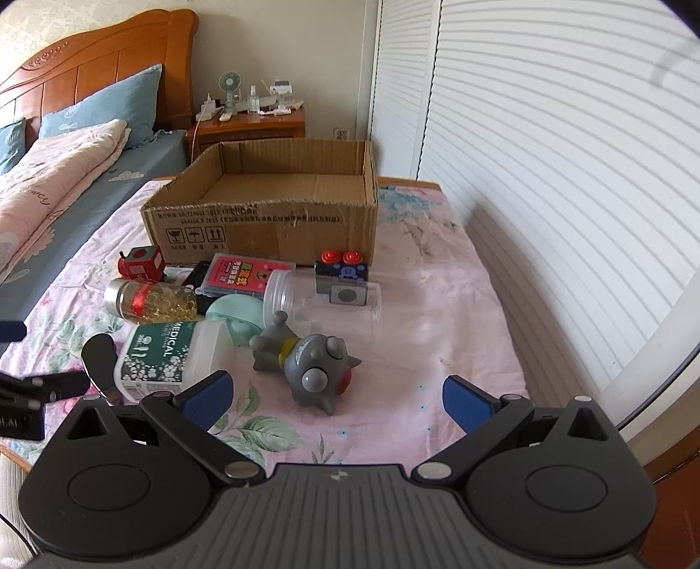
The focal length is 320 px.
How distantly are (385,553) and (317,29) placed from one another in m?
1.67

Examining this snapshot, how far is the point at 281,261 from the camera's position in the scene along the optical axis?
0.34 metres

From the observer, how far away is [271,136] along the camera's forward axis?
1.12 meters

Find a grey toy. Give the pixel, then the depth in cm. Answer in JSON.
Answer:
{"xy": [306, 358], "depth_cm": 21.4}

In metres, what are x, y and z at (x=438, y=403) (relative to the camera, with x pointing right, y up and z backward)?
(0.073, -0.076, -0.226)

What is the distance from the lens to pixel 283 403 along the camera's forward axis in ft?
0.75

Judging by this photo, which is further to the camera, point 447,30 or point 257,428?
point 447,30

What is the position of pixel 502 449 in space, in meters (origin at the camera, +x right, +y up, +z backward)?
(0.039, -0.036, -0.066)

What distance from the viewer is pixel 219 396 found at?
0.11m

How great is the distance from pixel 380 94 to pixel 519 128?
1037 mm

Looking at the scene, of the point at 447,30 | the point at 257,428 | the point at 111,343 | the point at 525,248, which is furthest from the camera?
the point at 447,30

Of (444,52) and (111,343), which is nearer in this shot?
(111,343)

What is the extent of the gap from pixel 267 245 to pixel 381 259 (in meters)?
0.13

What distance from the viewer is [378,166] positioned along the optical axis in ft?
4.47

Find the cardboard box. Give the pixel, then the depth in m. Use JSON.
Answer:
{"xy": [262, 228], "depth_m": 0.309}

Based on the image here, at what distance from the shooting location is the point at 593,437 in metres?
0.06

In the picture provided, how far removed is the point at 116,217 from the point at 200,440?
1.721 ft

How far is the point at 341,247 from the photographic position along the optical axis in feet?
1.06

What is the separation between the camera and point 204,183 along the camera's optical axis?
441mm
